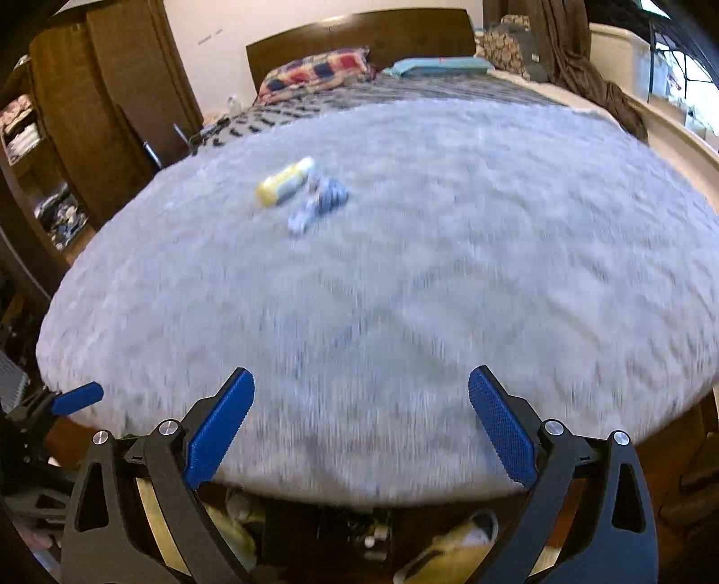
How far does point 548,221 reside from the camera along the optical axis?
0.616 feet

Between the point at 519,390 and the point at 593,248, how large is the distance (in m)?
0.14

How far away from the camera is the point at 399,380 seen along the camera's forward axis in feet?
0.47

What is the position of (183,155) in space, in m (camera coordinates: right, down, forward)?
(-1.100, -0.882, 1.313)

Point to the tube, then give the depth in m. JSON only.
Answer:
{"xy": [284, 181], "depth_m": 0.296}

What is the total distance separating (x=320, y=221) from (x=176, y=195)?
0.42 metres

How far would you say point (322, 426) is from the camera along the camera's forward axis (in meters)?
0.14

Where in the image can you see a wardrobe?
(108, 90)

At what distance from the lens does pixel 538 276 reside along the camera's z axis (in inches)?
6.15

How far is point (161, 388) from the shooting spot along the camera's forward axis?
173mm

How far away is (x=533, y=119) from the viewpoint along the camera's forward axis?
0.41m

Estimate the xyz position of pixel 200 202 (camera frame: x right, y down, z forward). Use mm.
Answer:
(-260, -154, 383)

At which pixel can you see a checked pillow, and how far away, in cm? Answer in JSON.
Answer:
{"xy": [317, 72], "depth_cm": 109.2}

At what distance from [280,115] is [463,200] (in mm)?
1033

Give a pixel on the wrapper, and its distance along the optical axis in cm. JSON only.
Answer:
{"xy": [320, 203], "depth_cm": 24.7}

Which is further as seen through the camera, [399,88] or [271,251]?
[399,88]

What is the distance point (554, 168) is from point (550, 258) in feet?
0.65

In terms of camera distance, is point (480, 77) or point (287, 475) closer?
point (287, 475)

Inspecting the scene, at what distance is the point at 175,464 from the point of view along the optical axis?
48 mm

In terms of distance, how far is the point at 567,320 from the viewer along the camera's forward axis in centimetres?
13.5

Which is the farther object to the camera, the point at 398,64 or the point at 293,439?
the point at 398,64
